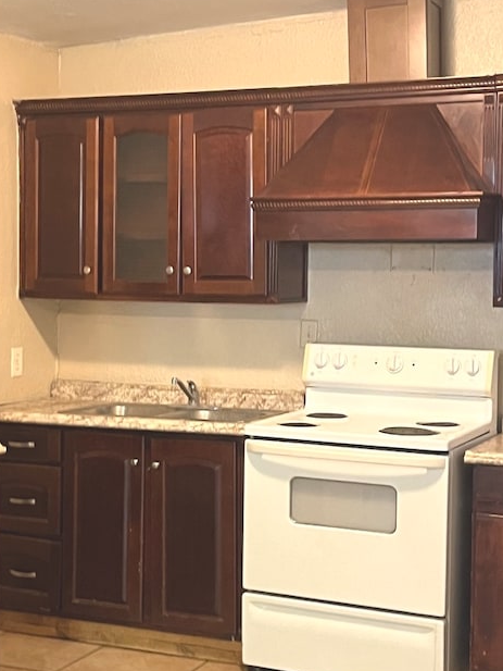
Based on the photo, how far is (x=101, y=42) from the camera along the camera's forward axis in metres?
5.09

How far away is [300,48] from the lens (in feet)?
15.3

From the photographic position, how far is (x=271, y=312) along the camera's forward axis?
481 cm

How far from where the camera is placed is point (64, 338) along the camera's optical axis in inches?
206

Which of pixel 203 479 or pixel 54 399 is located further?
pixel 54 399

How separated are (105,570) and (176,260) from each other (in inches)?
49.7

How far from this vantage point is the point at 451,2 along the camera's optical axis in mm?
4365

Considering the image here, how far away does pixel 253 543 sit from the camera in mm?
4117

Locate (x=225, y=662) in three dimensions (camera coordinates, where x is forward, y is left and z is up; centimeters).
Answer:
(430, 10, -123)

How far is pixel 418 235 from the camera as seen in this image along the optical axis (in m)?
3.98

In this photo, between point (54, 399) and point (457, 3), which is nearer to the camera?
point (457, 3)

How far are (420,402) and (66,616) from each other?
166cm

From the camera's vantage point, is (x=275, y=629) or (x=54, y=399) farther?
(x=54, y=399)

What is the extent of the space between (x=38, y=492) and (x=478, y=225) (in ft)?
6.74

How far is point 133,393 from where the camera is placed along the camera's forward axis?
16.6ft

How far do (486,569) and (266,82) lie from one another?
7.11 ft

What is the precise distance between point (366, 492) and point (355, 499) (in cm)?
5

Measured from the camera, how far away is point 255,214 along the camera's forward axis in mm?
4236

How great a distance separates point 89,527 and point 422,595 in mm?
1400

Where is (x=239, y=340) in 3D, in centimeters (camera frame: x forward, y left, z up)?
(487, 5, -2)

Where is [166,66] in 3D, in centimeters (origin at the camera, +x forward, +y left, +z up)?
(494, 37, 117)
